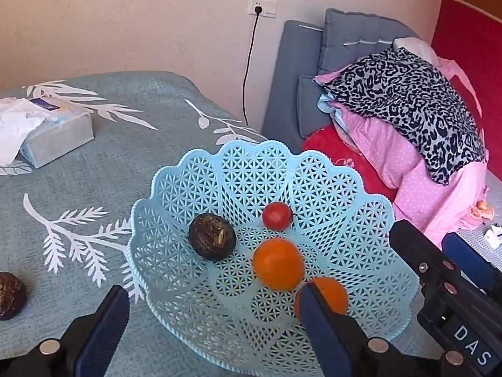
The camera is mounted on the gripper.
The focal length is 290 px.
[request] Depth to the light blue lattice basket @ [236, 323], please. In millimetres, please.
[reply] 196 mm
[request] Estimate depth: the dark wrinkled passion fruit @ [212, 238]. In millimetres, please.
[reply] 220 mm
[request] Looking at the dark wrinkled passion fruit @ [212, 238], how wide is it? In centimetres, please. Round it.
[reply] 4 cm
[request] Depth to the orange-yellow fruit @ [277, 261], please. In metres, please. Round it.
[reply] 0.20 m
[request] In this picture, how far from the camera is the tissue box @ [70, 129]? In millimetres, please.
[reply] 303 mm
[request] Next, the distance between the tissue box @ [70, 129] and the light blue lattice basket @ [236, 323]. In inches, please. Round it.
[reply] 11 in
